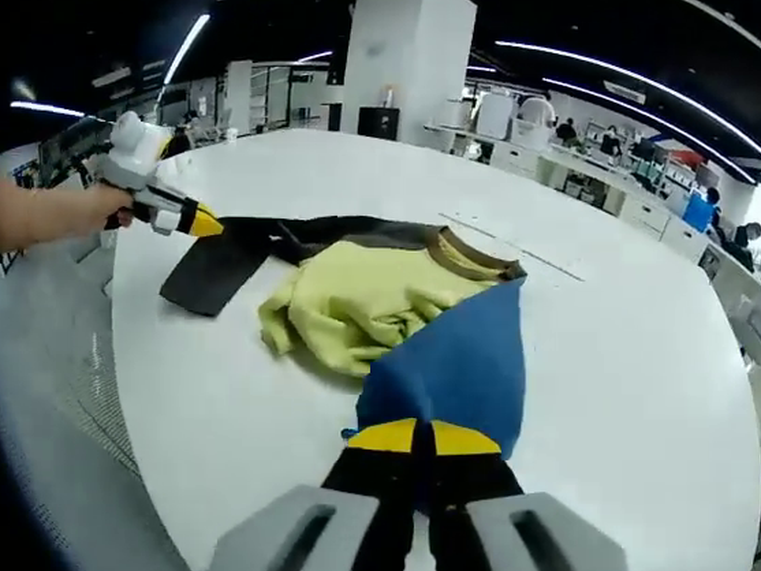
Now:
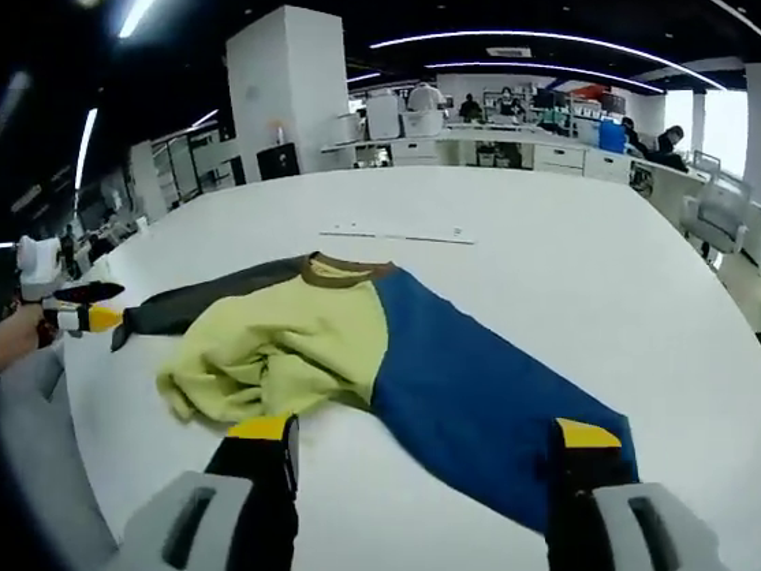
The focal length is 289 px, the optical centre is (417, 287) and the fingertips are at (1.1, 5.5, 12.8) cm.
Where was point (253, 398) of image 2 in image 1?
[377, 357]
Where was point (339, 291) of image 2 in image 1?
[466, 281]
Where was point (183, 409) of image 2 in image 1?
[284, 342]
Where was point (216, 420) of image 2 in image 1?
[330, 368]
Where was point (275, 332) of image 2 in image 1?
[422, 300]
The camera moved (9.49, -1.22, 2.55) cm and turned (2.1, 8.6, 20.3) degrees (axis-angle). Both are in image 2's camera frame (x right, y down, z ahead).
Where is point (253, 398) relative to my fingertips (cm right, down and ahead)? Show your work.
In image 1: (377, 357)
Lens distortion: too large to triangulate
Estimated depth ≈ 19.6 cm
Right of the camera ≈ -13.4 cm
Down from the camera ≈ 9.0 cm
From the fingertips = (right, down, depth) - fingertips = (-13.4, 9.0, 19.6) - (1.1, 5.5, 12.8) = (-14.5, 3.5, 6.8) cm
Between the fingers? no
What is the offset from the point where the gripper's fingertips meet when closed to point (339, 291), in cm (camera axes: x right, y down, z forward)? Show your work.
In image 1: (466, 281)
Lens distortion: small
With the camera's turn undone = (466, 281) rotated by (-2.1, -8.6, -20.3) degrees = (420, 283)
Disparity in x = 420 - 339 = 81 px
Pixels from centre = 420 - 417 = 3 px
Depth = (focal length × move right - pixels from centre × move ahead) / disparity = (289 × 9.49 - 3 × 2.55) / 81 = (2742.61 - 7.65) / 81 = 2734.96 / 81 = 33.8 cm
Right of the camera ≈ -9.3 cm
Down from the camera ≈ 0.5 cm
From the fingertips = (right, down, depth) - fingertips = (-9.3, 0.5, 33.8) - (1.1, 5.5, 12.8) = (-10.4, -5.0, 21.0) cm
Between the fingers? no
